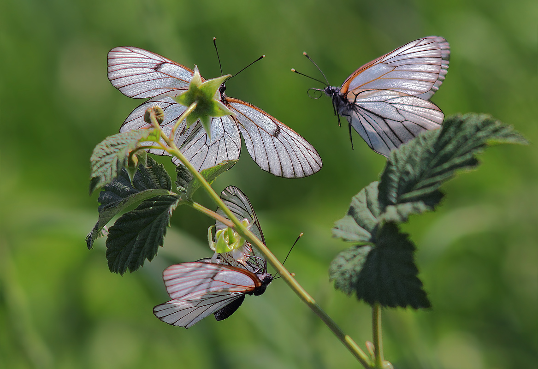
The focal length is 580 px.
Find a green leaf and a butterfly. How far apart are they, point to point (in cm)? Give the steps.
Green leaf: pixel (435, 162), depth: about 13.2 cm
Butterfly: pixel (224, 129), depth: about 17.2 cm
Gap across the image: about 5.2 cm
Depth gap = 17.2 - 13.2 = 4.0 cm
Distance = sqrt(gap across the image^2 + depth gap^2) = sqrt(5.2^2 + 4.0^2) = 6.6 cm
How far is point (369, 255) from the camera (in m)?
0.13
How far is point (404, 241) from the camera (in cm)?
12.7
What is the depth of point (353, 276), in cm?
12.8
